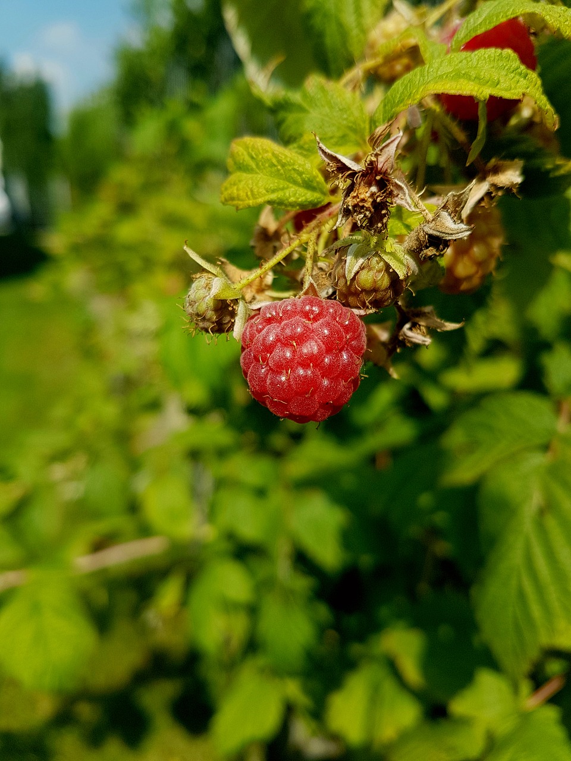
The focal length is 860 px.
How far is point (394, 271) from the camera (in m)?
0.12
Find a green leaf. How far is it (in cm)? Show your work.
Position in the image: (467, 81)
Edges: (390, 89), (537, 76)
Apparent size = √((537 - 390)² + (89 - 76)²) = 148 px
Real size ≈ 2.1 cm
Depth = focal length · real size / apparent size = 860 · 2.1 / 148 = 12.2 cm
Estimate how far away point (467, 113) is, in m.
0.14
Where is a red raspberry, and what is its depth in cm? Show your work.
Position in the image: (304, 357)
Edges: (269, 409), (339, 304)
Apparent size = √((339 - 269)² + (409 - 304)²) = 126 px
Real size ≈ 1.9 cm
Depth = focal length · real size / apparent size = 860 · 1.9 / 126 = 13.0 cm
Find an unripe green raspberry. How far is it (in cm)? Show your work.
Position in the image: (473, 252)
Edges: (453, 293), (496, 208)
Apparent size = √((496 - 453)² + (293 - 208)²) = 95 px
Real size ≈ 1.6 cm
Depth = focal length · real size / apparent size = 860 · 1.6 / 95 = 14.5 cm
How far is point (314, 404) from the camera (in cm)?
12.7
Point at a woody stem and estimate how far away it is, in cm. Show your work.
Position in the image: (289, 247)
Edges: (238, 290), (338, 206)
Apparent size = √((338 - 238)² + (290 - 206)²) = 131 px
Real size ≈ 2.0 cm
Depth = focal length · real size / apparent size = 860 · 2.0 / 131 = 13.1 cm
